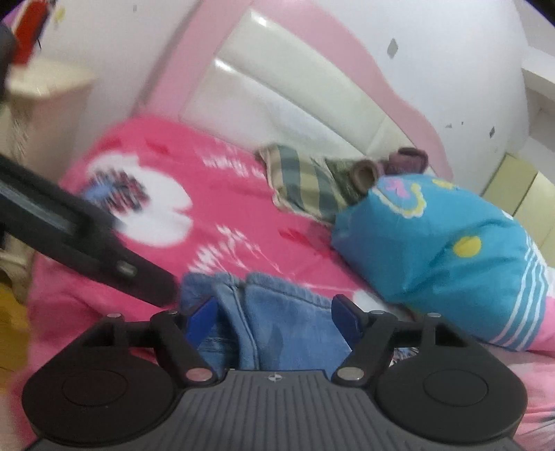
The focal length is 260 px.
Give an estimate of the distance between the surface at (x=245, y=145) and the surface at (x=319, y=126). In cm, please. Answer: 25.4 centimeters
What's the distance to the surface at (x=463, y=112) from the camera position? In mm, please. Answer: 1072 millimeters
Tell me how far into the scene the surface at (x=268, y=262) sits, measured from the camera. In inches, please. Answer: 13.6 inches
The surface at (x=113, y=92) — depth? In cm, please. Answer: 58.1 centimeters
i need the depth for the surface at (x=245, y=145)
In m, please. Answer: 0.723 meters
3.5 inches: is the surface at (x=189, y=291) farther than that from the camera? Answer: yes
